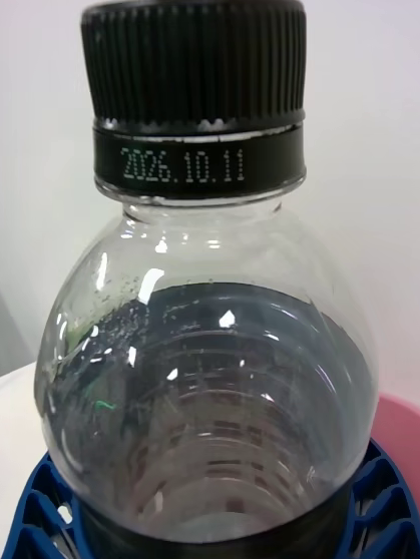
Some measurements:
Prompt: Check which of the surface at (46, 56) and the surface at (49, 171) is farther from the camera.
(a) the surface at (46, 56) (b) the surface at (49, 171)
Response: b

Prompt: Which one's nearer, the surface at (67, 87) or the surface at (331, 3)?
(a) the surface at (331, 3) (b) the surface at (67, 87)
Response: a

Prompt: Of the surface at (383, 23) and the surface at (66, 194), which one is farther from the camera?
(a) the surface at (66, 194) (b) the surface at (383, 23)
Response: a

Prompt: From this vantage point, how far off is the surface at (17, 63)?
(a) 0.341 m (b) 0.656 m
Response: b

